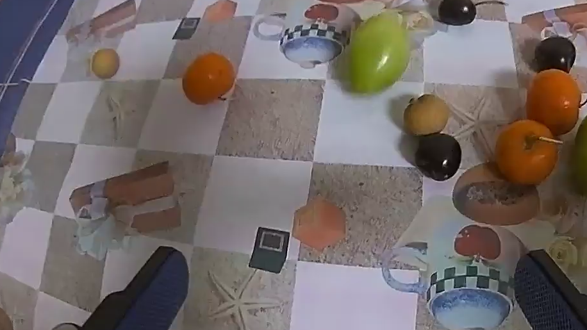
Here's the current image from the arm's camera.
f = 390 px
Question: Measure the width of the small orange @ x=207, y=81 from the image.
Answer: 37 millimetres.

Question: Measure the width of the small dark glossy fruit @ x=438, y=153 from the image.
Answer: 26 millimetres.

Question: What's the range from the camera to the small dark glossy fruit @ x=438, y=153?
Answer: 213 millimetres.

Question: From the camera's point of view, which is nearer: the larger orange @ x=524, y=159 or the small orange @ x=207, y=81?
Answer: The larger orange.

